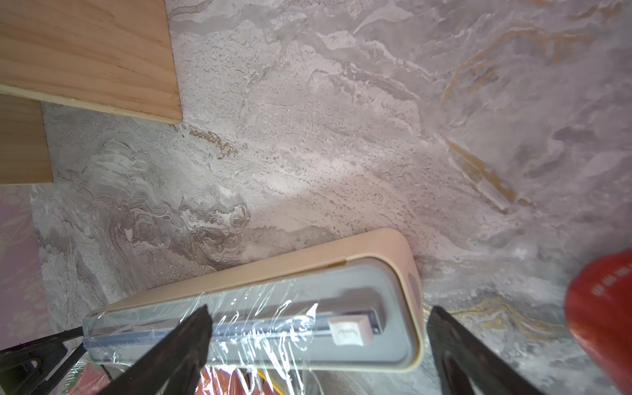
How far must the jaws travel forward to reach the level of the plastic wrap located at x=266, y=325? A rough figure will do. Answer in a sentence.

Depth-wise, along the approach, the plastic wrap located at x=266, y=325 lies in front of the fingers by 19 millimetres.

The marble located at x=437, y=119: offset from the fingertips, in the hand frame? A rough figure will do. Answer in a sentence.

Relative to the jaws and in their own frame, the marble located at x=437, y=119 is 75 millimetres to the right, 64 millimetres up and 82 millimetres forward.

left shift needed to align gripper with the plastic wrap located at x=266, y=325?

Yes

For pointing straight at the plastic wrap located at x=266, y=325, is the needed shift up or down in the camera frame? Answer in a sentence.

To face the plastic wrap located at x=266, y=325 head-on, the arm should shift in its camera frame down.

